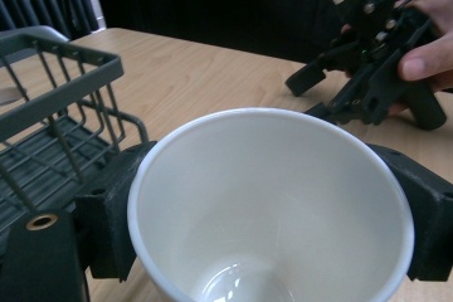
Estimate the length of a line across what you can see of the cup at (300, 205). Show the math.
Real span: about 7.5 cm
Endpoints: (128, 205), (408, 205)
Span in pixels = 408 - 128 = 280 px
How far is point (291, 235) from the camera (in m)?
0.121
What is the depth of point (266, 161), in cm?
11.0
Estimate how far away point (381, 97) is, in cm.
21.1
